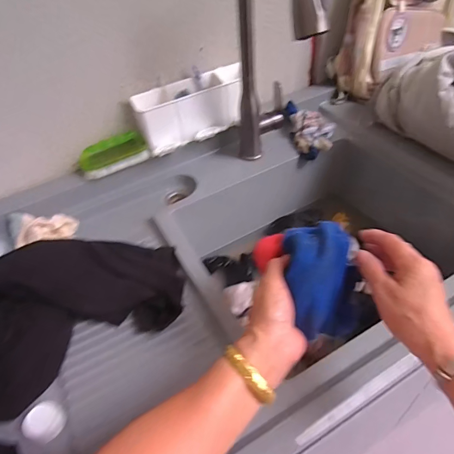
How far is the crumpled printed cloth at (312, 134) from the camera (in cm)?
81.1
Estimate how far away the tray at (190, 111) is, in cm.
75.7
